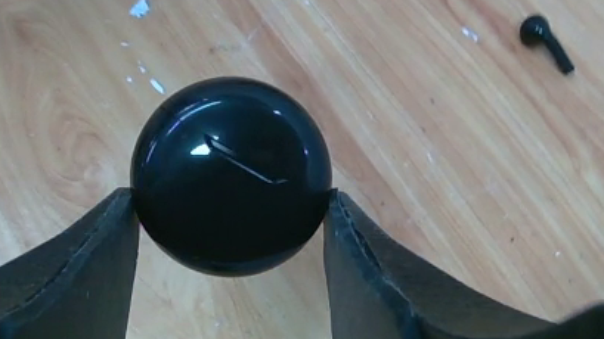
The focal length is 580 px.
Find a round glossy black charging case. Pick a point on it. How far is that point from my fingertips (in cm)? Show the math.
Where the fingertips would meet: pixel (232, 205), depth ≈ 14.9 cm
Round glossy black charging case: pixel (231, 174), depth ≈ 13.2 cm
Forward = object depth - fingertip depth = 13.2 - 14.9 = -1.7 cm
Right of the fingertips ≈ 0.1 cm
Down from the fingertips ≈ -0.9 cm
Distance = sqrt(forward^2 + right^2 + down^2) = sqrt((-1.7)^2 + 0.1^2 + (-0.9)^2) = 1.9 cm
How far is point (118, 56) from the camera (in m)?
0.270
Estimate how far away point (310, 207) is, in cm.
13.4
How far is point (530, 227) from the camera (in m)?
0.252
